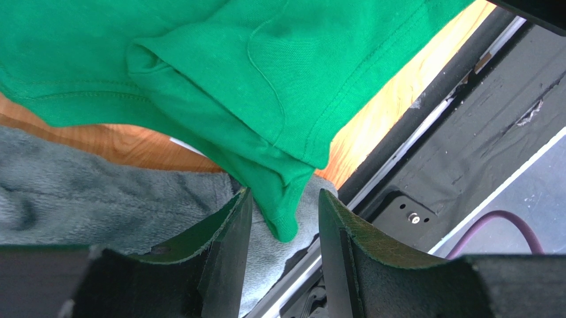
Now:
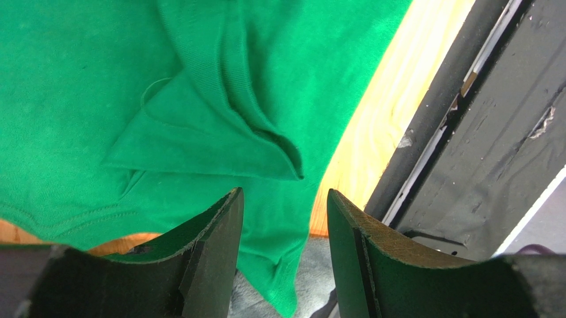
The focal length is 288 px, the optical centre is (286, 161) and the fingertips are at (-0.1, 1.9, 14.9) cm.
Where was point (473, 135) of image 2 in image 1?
[476, 109]
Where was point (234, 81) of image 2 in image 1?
out of view
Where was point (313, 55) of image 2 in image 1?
out of view
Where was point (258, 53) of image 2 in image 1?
out of view
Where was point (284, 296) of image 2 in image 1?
[289, 217]
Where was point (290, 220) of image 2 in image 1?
[305, 147]
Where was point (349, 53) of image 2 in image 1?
out of view
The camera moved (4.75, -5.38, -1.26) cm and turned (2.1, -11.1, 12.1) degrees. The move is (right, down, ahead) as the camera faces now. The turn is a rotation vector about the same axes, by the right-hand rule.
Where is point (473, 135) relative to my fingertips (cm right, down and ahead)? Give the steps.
Same point in image 1: (476, 109)
Lens distortion: small
Corrected for the turn = (476, 109) rotated by (-2.1, 11.1, -12.1) degrees = (549, 61)
Shift in x = 549 - 473 = 76 px
Pixels from centre = 549 - 286 = 263 px
Depth = (focal length * move right - pixels from centre * move ahead) / shift = (288 * 4.75 - 263 * (-1.26)) / 76 = (1368 - (-331.38)) / 76 = 1699.38 / 76 = 22.4 cm
Right of the camera ≈ 14.7 cm
Down from the camera ≈ -2.1 cm
Offset = (right, down, depth) - fingertips = (14.7, -2.1, 22.4) - (-0.1, 1.9, 14.9) = (14.8, -4.0, 7.5) cm
Between the fingers? no
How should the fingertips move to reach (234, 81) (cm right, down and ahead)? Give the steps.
Same point in image 1: out of view, so can't triangulate
Estimated depth ≈ 16.6 cm
Right of the camera = (x - centre x) * depth / focal length = (234 - 286) * 16.6 / 288 = -3.0 cm
Down from the camera = (y - centre y) * depth / focal length = (81 - 161) * 16.6 / 288 = -4.6 cm
Offset = (right, down, depth) - fingertips = (-3.0, -4.6, 16.6) - (-0.1, 1.9, 14.9) = (-2.9, -6.5, 1.7) cm
Between the fingers? no
